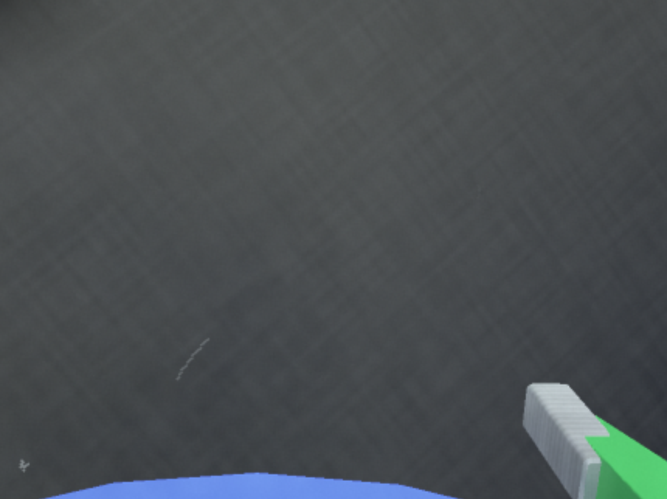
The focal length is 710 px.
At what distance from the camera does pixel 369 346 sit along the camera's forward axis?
19.8cm

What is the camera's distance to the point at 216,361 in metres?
0.184

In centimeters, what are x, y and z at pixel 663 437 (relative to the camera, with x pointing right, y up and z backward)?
(10.2, -5.8, -23.2)

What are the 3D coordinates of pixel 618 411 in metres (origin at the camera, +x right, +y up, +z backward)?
(0.086, -0.049, -0.226)

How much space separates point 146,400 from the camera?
179 millimetres

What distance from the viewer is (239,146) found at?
0.603 ft

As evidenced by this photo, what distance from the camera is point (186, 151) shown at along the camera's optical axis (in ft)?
0.589

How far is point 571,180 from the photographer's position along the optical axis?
218mm

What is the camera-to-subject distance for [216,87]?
18.1 centimetres

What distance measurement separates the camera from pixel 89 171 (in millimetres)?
172

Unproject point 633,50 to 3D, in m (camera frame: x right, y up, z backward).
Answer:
(0.092, 0.061, -0.223)

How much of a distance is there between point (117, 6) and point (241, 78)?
3.6cm

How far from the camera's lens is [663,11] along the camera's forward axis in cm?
22.6
